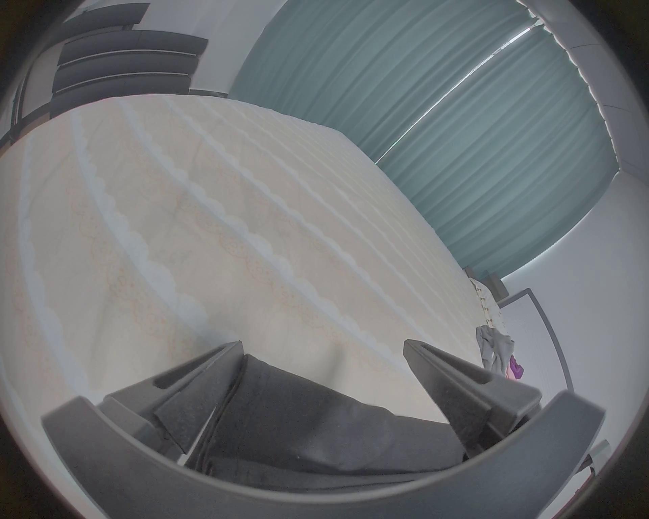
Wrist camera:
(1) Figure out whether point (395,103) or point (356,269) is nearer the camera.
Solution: Point (356,269)
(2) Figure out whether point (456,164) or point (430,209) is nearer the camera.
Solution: Point (456,164)
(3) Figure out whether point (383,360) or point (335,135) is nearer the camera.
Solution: Point (383,360)
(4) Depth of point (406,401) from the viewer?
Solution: 0.158 meters
